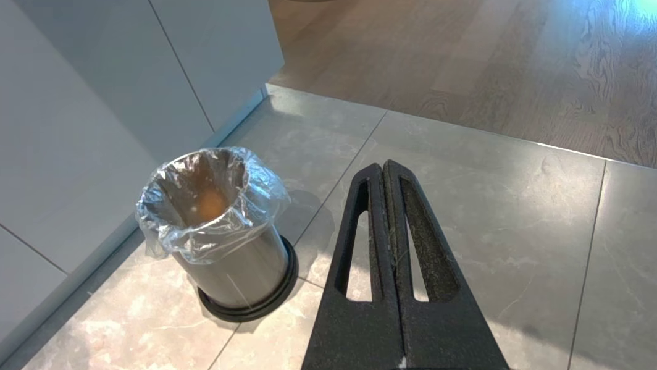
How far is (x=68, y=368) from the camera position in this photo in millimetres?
825

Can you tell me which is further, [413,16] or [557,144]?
[413,16]

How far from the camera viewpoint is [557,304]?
0.720 meters

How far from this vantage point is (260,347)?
779mm

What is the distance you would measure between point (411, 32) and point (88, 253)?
4.050 feet

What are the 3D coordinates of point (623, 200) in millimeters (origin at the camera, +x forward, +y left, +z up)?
(841, -664, -35)

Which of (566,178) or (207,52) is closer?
(566,178)

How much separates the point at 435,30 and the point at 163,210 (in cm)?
116.8

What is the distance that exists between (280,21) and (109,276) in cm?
121.0

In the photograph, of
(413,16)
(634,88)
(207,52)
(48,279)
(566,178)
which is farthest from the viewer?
(413,16)

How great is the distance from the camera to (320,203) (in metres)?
0.995

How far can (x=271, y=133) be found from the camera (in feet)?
3.931

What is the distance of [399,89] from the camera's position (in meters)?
1.246

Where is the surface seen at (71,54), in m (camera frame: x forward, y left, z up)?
(0.742, 0.469, 0.237)

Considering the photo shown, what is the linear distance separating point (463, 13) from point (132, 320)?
1.473 m

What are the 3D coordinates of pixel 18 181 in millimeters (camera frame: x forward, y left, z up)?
(731, 556, 6)

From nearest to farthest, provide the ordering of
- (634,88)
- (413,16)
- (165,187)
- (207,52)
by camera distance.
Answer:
(165,187) < (207,52) < (634,88) < (413,16)

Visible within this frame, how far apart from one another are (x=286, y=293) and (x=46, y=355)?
0.525 m

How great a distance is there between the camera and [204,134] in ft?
3.455

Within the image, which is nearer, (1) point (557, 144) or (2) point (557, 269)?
(2) point (557, 269)

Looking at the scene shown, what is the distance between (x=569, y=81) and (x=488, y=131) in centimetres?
33.8

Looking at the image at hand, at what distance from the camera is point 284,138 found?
3.849 feet

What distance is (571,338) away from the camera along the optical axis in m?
0.676
